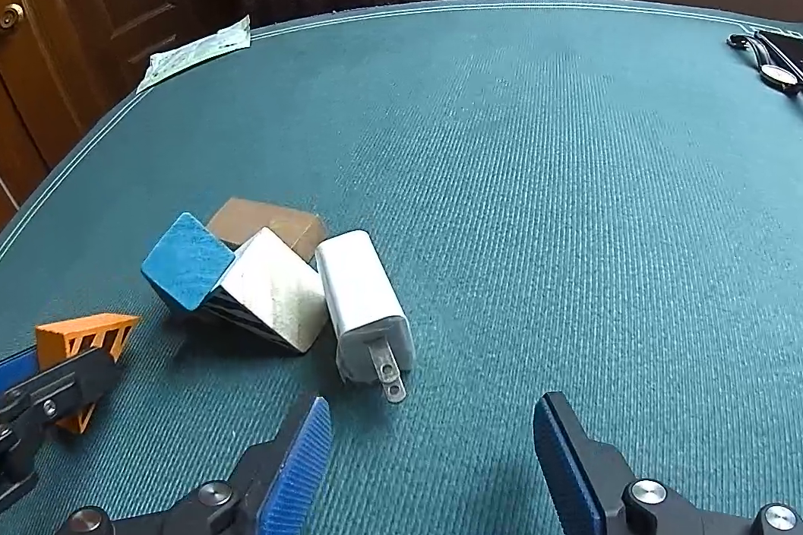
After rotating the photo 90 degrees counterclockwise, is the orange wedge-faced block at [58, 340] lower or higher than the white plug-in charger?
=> lower
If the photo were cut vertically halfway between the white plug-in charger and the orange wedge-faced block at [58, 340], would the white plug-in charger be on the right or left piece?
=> right
